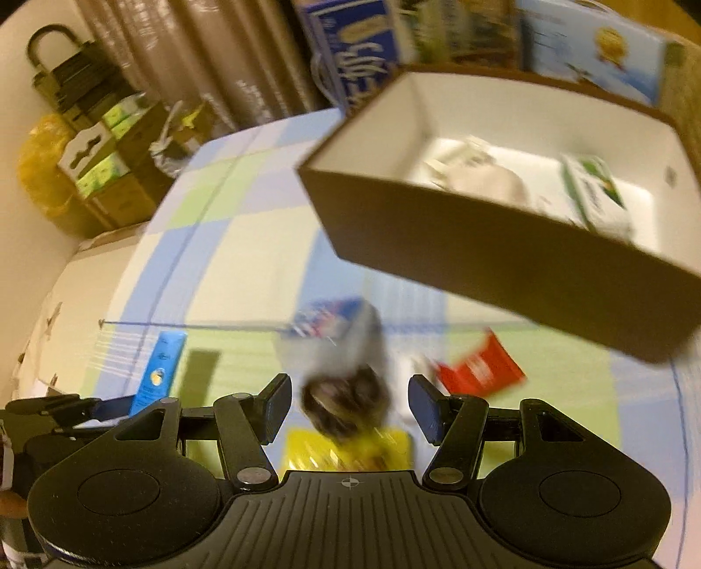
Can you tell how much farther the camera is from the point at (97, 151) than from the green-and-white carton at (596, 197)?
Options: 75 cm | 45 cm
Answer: 75 cm
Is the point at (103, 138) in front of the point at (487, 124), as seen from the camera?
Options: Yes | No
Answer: No
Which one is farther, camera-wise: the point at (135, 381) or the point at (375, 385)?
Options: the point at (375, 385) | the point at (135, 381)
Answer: the point at (135, 381)
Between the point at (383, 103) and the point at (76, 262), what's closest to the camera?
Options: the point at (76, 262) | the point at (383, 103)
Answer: the point at (383, 103)
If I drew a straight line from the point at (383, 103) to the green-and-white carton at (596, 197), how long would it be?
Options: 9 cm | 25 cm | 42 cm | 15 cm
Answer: 25 cm
